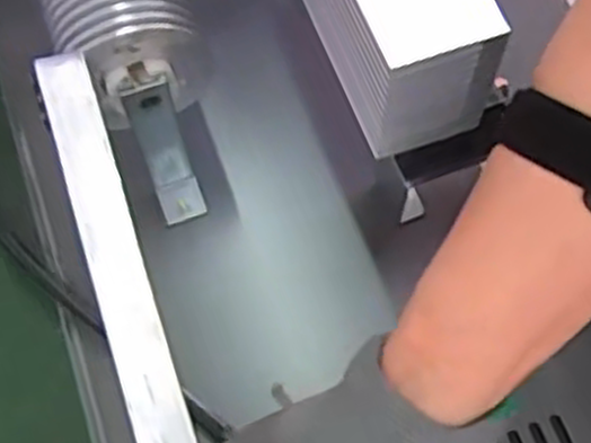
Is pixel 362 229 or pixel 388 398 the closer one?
pixel 388 398

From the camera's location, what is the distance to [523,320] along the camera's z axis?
0.289 meters

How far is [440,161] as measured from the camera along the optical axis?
38.6 centimetres

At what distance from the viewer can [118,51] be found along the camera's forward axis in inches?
13.87

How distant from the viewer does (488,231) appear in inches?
11.52

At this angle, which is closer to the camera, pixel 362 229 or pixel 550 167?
pixel 550 167

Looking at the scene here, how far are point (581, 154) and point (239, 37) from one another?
239 millimetres

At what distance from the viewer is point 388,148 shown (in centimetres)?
35.8

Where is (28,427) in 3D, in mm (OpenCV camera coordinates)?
(-120, 93, 408)

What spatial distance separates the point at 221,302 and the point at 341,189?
8.0 centimetres

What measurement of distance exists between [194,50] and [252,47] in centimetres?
10.1

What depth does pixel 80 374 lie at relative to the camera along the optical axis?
410 millimetres

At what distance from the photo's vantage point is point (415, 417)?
289mm

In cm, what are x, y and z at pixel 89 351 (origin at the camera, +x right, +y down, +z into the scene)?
(-9.1, 5.7, 40.1)

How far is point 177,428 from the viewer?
0.936ft

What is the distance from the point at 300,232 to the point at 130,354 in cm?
15.9

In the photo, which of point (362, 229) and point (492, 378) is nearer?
point (492, 378)

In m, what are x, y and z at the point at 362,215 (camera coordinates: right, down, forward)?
(0.033, -0.003, 0.438)

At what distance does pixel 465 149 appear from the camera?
1.258ft

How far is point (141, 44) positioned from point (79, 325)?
131 millimetres

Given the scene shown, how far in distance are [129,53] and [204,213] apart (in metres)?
0.104
